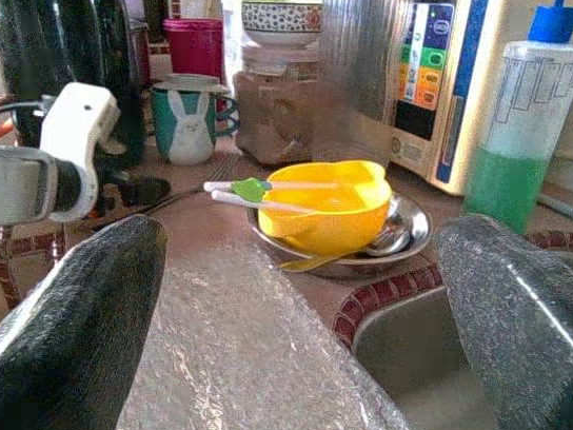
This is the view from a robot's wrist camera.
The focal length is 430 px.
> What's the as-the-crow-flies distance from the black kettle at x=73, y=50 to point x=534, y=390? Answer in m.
0.491 meters
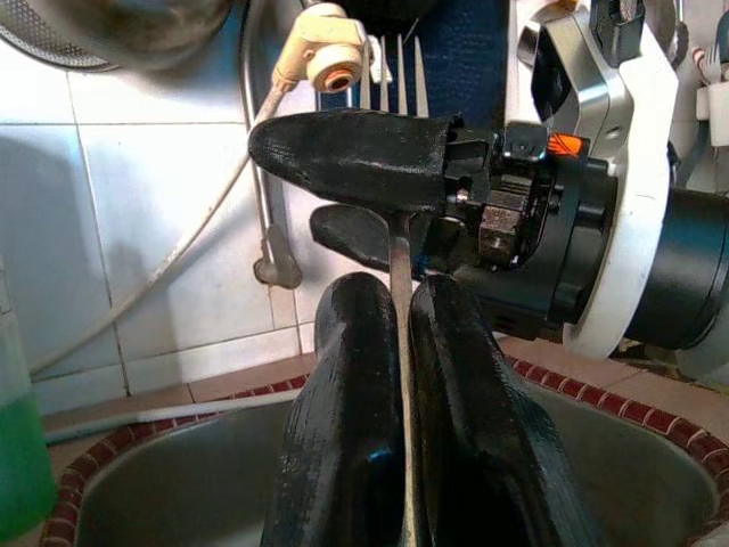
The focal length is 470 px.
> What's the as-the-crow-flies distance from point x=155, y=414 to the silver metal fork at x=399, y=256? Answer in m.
0.377 meters
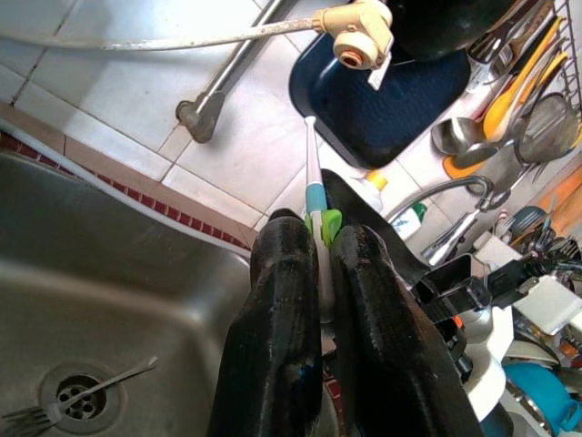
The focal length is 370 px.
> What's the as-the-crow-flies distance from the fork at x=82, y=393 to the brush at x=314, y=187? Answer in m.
0.381 meters
